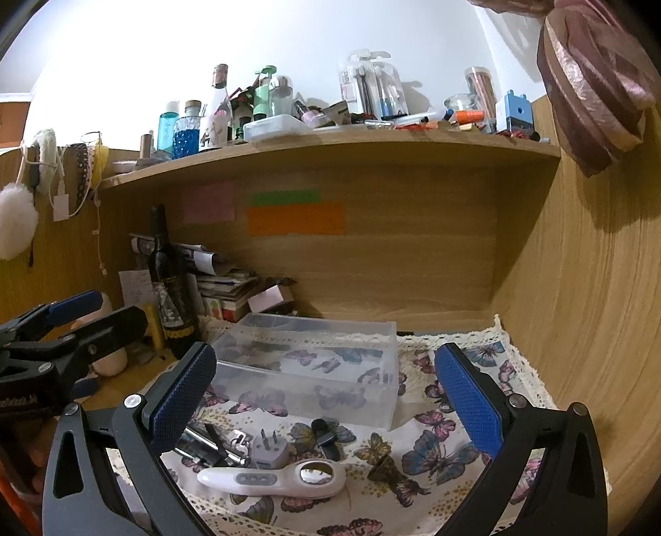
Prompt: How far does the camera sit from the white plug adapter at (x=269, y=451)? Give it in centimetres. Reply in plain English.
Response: The depth of the white plug adapter at (x=269, y=451) is 21.1 cm.

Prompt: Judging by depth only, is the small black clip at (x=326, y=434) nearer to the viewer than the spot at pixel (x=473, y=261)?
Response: yes

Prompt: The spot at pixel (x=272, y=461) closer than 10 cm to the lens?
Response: no

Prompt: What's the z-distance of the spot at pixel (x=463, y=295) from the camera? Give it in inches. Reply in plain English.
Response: In camera coordinates, the spot at pixel (x=463, y=295) has a depth of 19.4 in.

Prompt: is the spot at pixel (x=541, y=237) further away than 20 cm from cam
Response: yes

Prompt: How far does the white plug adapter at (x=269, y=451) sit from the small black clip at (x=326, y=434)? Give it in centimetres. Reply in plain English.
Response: Taking depth into account, the small black clip at (x=326, y=434) and the white plug adapter at (x=269, y=451) are 6.5 cm apart.

